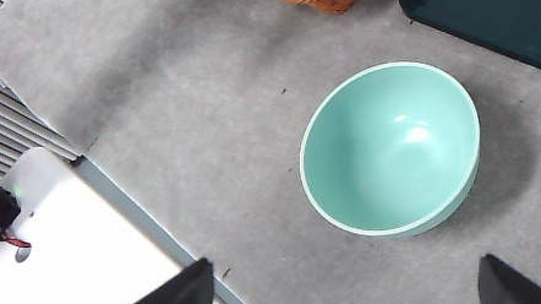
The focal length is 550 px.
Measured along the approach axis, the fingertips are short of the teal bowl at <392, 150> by 26.3 cm.
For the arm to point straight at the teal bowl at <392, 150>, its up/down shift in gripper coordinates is 7.7 cm down.
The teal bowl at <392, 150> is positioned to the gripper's right.
